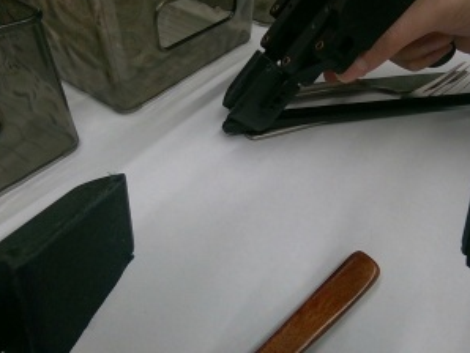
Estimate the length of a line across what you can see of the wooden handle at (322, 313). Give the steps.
Actual size ≈ 1.4 cm
Opposite edges: (308, 299), (332, 323)
Size in pixels = √((332 − 308)² + (323 − 299)²) = 34 px
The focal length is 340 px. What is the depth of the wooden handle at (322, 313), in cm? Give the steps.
Depth = focal length × actual size ÷ size in pixels = 340 × 1.4 ÷ 34 = 14.0 cm
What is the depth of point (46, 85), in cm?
16.6
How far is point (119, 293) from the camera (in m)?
0.145
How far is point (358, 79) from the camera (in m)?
0.278
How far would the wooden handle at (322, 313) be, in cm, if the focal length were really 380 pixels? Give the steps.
Depth = focal length × actual size ÷ size in pixels = 380 × 1.4 ÷ 34 = 15.6 cm
